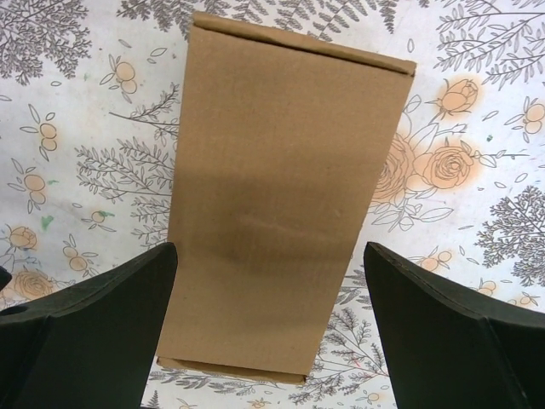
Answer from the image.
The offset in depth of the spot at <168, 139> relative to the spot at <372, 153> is 5.1 cm.
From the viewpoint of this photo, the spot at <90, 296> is 8.6 cm away.
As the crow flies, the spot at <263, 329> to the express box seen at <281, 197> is 7.9 cm.
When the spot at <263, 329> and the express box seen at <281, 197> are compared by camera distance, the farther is the spot at <263, 329>.
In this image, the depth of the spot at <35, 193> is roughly 21.2 cm.
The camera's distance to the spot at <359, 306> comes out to 23.7 cm.
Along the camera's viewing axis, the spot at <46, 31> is 17.5 cm out.
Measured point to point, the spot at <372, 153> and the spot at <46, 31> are 18.0 cm apart.
